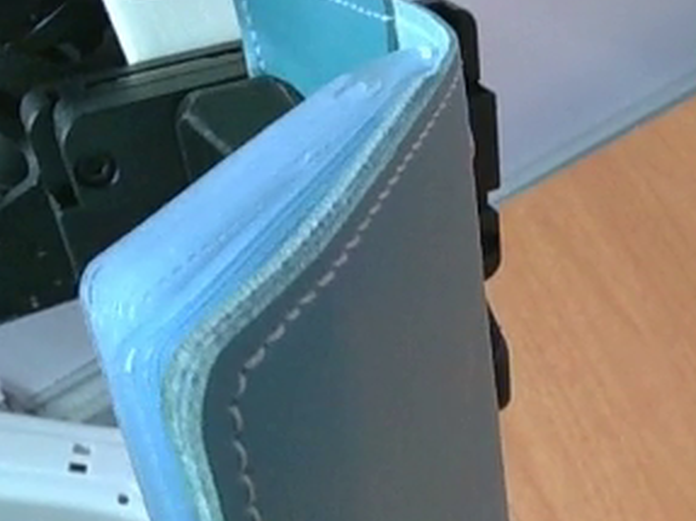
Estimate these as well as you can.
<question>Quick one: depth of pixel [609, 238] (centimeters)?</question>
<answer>The camera is 66.6 centimeters from pixel [609, 238].</answer>
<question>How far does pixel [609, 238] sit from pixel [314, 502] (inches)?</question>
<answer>It comes to 24.0 inches.</answer>
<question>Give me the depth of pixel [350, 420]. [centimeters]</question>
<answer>Around 9.6 centimeters.</answer>
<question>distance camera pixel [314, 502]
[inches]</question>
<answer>Around 3.5 inches.</answer>
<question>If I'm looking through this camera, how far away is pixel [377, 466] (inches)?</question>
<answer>4.0 inches or so.</answer>
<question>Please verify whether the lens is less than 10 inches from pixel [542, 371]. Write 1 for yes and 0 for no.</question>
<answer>0</answer>
